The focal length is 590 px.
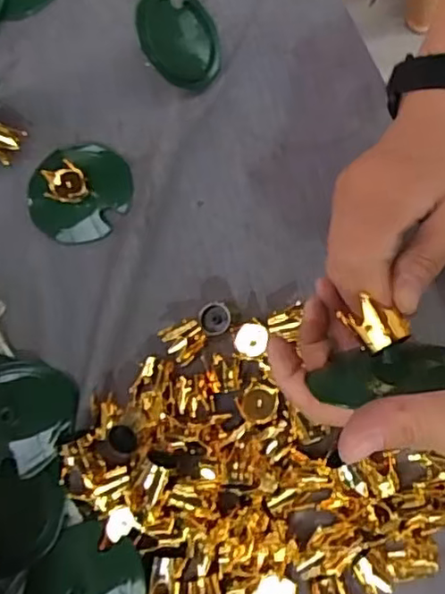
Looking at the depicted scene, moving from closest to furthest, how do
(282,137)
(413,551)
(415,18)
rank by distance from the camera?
(413,551), (282,137), (415,18)

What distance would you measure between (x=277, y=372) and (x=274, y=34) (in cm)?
30.1

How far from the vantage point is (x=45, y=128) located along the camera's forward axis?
0.475 metres

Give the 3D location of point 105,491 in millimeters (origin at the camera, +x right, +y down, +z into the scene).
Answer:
(-70, 121, 414)

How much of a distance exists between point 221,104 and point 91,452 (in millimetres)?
263

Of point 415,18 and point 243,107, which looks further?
point 415,18

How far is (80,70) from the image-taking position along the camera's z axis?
477 millimetres

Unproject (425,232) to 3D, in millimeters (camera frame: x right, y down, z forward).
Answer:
(94, -30, 259)

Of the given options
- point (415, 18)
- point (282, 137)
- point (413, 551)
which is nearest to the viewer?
point (413, 551)

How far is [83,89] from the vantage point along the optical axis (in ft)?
1.558

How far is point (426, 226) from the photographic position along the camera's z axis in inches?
10.19

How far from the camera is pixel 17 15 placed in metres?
0.497

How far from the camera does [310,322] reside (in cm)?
29.4

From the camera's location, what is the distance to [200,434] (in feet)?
1.322

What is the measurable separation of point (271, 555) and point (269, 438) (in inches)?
2.74

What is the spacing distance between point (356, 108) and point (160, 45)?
152mm

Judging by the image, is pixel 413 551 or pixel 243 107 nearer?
pixel 413 551

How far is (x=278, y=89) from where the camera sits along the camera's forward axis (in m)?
0.444

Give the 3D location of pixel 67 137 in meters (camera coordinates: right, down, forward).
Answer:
(-0.117, -0.126, 0.472)

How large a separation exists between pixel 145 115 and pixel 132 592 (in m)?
0.343

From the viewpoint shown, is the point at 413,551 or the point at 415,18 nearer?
the point at 413,551

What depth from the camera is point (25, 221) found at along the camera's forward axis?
18.42 inches

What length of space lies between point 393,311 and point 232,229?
20.0 cm
